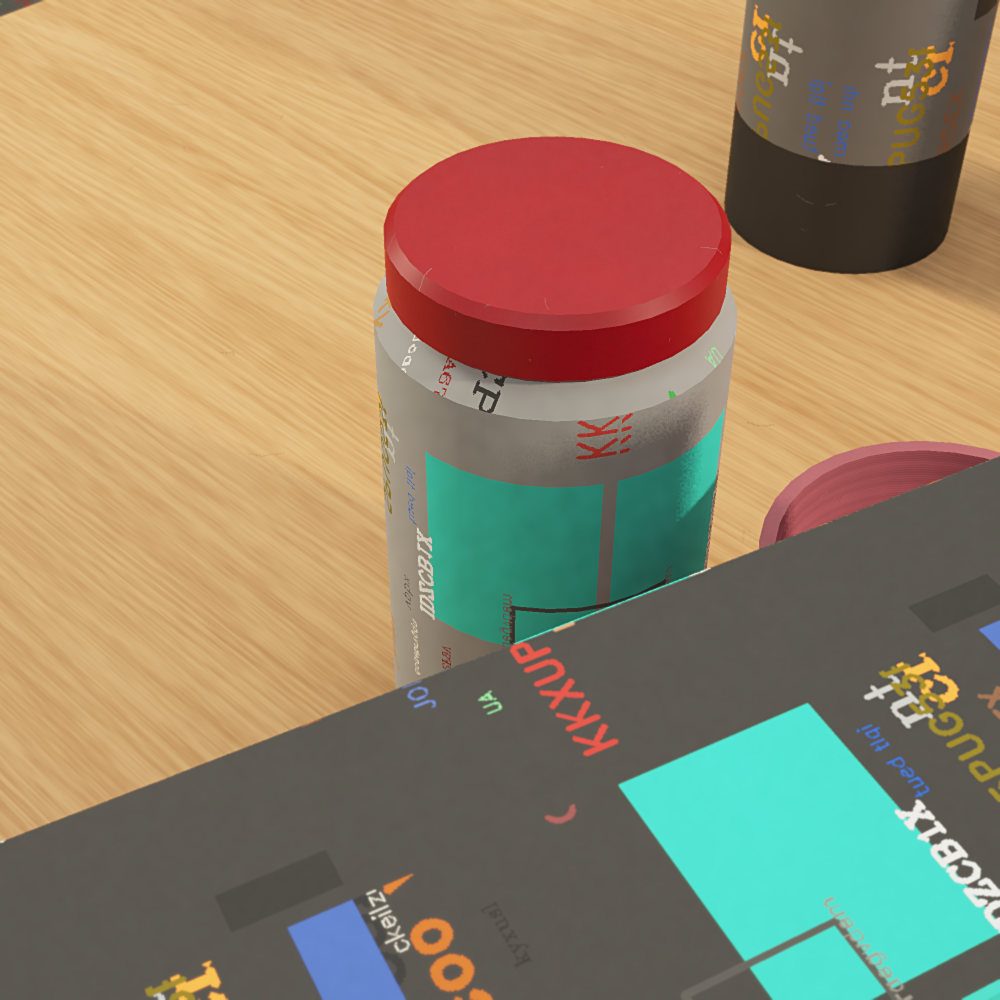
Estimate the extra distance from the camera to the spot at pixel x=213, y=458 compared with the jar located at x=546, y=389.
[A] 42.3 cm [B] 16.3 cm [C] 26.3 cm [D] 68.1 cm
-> B
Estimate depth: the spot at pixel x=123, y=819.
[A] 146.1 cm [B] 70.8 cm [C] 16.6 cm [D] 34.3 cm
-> C
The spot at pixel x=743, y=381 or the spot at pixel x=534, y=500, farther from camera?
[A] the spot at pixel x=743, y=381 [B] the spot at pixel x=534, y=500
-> A
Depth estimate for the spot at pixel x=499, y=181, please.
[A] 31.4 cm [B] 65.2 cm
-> A
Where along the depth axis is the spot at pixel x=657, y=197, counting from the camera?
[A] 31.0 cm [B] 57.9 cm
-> A
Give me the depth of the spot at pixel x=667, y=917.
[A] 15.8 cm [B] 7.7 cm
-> A
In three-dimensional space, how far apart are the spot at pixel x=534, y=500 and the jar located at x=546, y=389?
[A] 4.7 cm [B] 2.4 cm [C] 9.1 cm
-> B
